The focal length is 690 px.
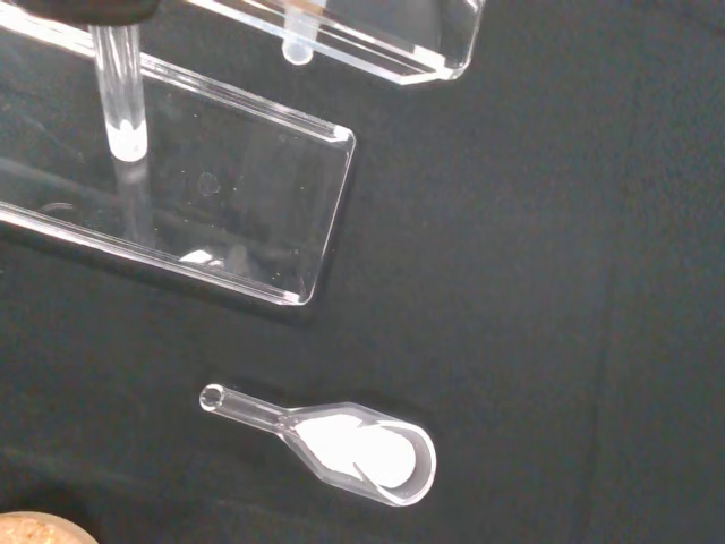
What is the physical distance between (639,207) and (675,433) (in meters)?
0.125

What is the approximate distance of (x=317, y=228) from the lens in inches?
13.30

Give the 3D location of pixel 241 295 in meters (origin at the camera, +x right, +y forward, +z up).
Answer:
(-0.057, 0.319, -0.010)

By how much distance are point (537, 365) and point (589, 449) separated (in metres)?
0.048

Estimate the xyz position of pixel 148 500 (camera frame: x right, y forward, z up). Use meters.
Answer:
(-0.089, 0.285, -0.093)

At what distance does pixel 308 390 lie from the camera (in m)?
0.315

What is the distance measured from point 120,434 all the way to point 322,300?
0.344ft

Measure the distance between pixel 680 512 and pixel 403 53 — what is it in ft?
0.973

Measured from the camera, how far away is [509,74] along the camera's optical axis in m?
0.396

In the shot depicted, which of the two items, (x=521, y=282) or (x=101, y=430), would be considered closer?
(x=101, y=430)

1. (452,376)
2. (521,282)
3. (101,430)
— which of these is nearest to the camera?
(101,430)

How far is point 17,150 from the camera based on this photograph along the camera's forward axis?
309 millimetres

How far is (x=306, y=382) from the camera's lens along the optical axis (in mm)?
316

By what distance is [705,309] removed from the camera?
0.387 metres

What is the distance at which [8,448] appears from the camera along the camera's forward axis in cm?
27.7

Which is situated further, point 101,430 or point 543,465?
point 543,465

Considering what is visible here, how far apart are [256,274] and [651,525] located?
8.99 inches

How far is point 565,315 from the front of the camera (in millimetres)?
362

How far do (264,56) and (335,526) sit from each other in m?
0.231

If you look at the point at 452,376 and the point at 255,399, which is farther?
the point at 452,376

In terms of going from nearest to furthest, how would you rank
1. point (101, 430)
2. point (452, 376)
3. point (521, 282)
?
point (101, 430) → point (452, 376) → point (521, 282)

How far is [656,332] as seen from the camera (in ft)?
1.228

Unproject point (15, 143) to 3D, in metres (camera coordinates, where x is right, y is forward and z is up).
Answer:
(-0.155, 0.310, 0.058)
